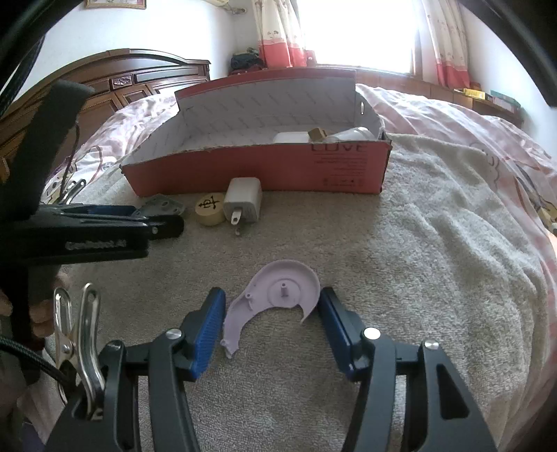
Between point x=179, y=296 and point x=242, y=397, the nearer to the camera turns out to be point x=242, y=397.
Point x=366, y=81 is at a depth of 1608 millimeters.
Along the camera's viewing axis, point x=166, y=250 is 164 millimeters out.
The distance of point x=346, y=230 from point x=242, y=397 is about 130 millimeters.
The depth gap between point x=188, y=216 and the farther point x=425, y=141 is 30 millimeters.
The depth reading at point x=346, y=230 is 150 millimeters.
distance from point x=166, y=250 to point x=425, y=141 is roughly 342 millimeters
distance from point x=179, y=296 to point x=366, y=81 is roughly 2480 millimeters
